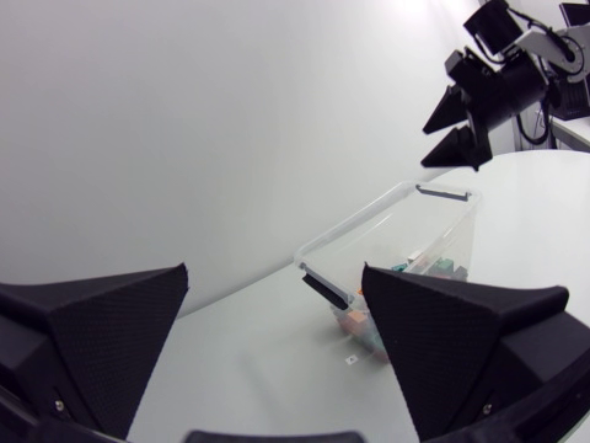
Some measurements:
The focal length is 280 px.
- So how far away from us is the surface at (380, 38) in this picture?
- 27.4 inches
- So how far away from us is the surface at (247, 283) in this picture?
- 29.2 inches
- So how far away from us is the surface at (445, 108) in this picture?
- 12.8 inches
